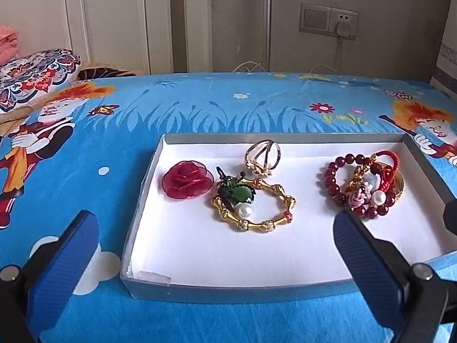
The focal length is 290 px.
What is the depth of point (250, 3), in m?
0.769
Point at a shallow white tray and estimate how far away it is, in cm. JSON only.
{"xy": [143, 199], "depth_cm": 22.4}
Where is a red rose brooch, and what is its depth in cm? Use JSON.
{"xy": [186, 180], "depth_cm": 25.2}
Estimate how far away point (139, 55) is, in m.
0.880
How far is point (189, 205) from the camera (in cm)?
25.3
